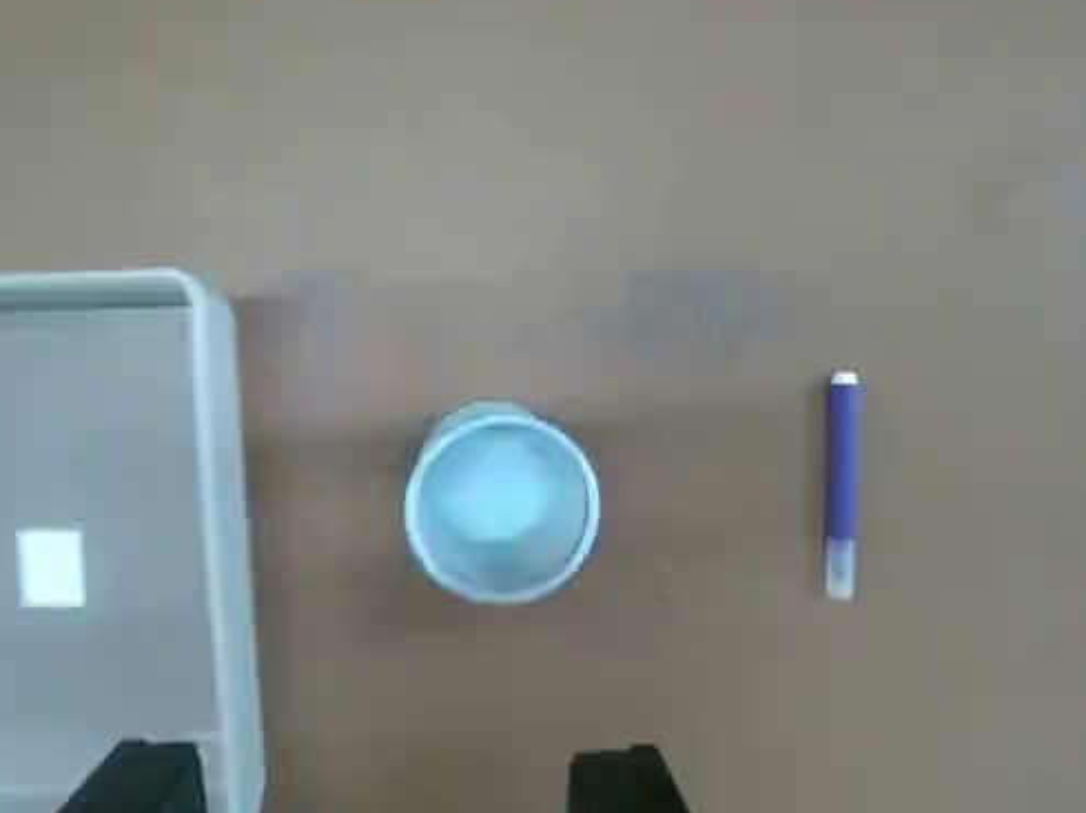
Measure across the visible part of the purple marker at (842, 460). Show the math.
Physical span ≈ 13.5 cm
Endpoints: (839, 599), (844, 371)
Apparent span = √((844 - 839)² + (599 - 371)²) = 228 px
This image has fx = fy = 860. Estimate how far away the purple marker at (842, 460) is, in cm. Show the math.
Distance from the camera = focal length · physical span / apparent span = 860 · 13.5 / 228 = 50.9 cm
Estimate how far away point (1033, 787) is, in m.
0.543
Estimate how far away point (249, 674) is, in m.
0.477
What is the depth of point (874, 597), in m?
0.515
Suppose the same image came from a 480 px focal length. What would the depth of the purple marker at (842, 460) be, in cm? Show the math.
Distance from the camera = focal length · physical span / apparent span = 480 · 13.5 / 228 = 28.4 cm
